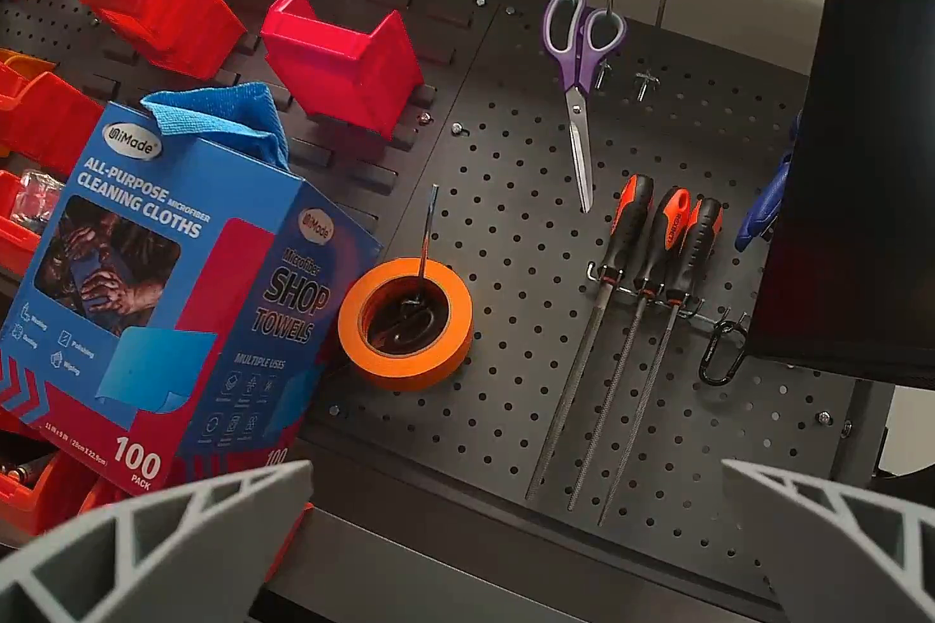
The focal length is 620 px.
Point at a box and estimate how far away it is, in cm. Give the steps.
Pixel: (163, 346)
Edges: (103, 476), (249, 157)
Apparent size = sqrt((249 - 103)**2 + (476 - 157)**2) = 351 px
True size ~ 23.5 cm
Depth = focal length * true size / apparent size = 620 * 23.5 / 351 = 41.5 cm
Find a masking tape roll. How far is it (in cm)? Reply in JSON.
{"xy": [429, 364], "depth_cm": 51.6}
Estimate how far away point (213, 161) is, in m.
0.41
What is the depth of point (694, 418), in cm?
55.0
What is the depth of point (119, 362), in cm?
39.2
